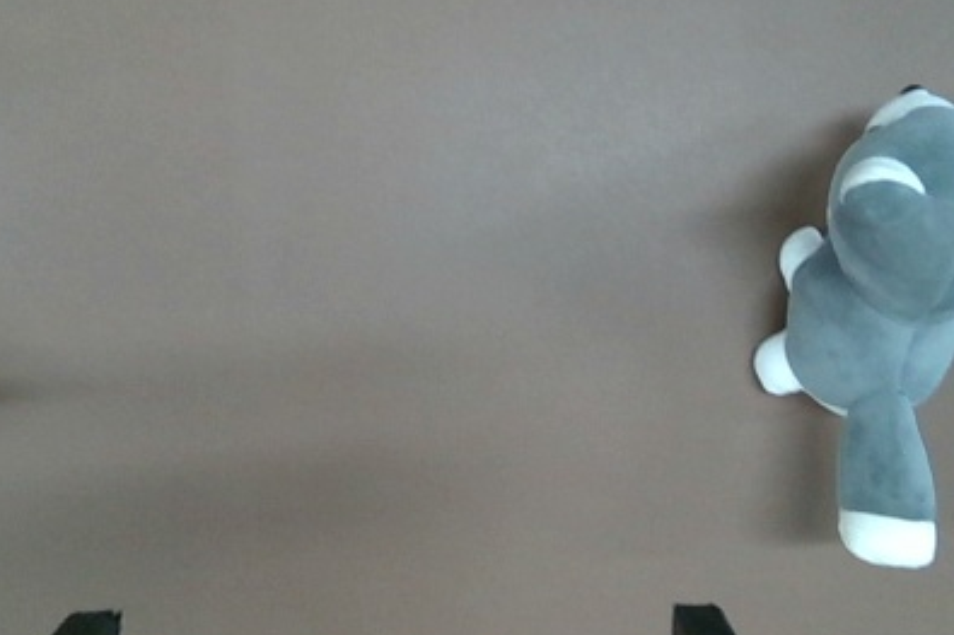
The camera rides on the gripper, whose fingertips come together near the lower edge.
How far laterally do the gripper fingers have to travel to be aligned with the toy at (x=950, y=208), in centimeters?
right 26.6 cm

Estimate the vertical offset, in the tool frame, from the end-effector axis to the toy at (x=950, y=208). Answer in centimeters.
up 6.1 cm

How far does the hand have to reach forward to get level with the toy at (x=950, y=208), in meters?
~0.321 m

